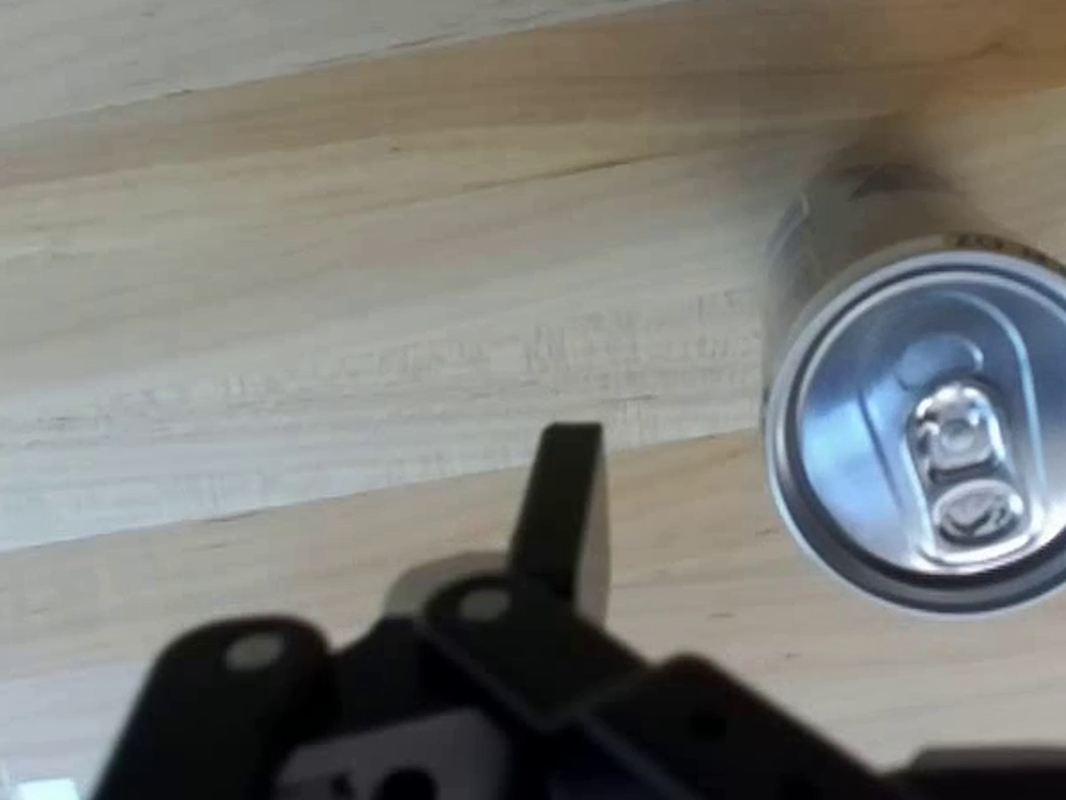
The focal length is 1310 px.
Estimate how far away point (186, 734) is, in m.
0.098
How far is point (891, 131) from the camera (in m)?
0.289
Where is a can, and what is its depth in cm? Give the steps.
Position in the image: (956, 395)
Edge pixels: (817, 560), (1040, 254)
Span in pixels = sqrt((1040 - 817)^2 + (560 - 254)^2) = 379 px
Real span ≈ 5.2 cm
Distance = focal length * real span / span in pixels = 1310 * 5.2 / 379 = 18.0 cm
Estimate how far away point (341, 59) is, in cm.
29.0
